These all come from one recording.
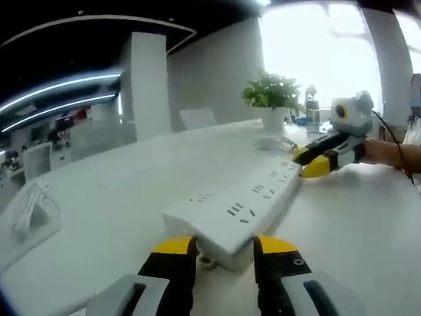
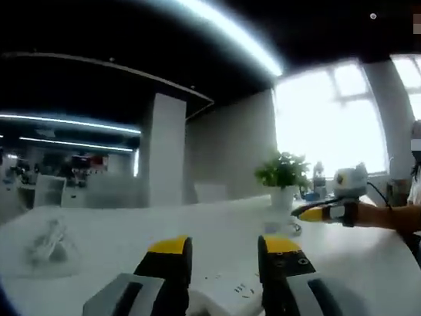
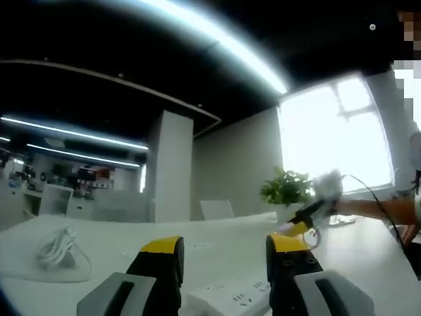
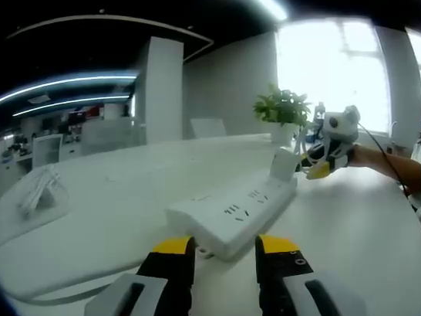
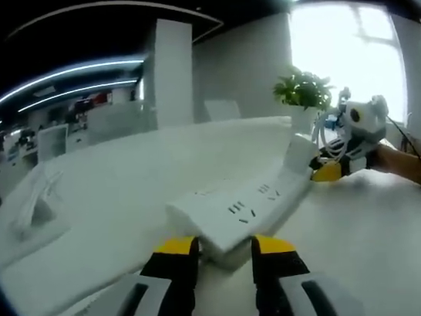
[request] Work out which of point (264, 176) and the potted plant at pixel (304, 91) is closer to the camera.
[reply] I'd say point (264, 176).
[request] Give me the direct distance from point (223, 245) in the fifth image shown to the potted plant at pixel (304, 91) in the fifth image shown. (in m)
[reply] That's roughly 0.842 metres.
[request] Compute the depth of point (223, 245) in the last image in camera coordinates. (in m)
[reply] It's about 0.097 metres away.
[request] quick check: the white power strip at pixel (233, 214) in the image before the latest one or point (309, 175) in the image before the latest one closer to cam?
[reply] The white power strip at pixel (233, 214) in the image before the latest one is closest.
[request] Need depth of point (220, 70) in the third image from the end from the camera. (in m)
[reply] 2.228 metres.
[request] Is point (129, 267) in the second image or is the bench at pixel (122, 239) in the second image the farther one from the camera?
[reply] the bench at pixel (122, 239) in the second image
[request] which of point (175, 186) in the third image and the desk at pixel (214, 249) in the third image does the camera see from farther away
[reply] I'd go with point (175, 186) in the third image.
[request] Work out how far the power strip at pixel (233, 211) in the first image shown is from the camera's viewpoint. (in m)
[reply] The power strip at pixel (233, 211) in the first image shown sits about 0.134 metres away.
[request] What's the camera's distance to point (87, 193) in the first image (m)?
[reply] Estimated at 0.259 metres.
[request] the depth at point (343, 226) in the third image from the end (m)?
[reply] Approximately 0.503 metres.
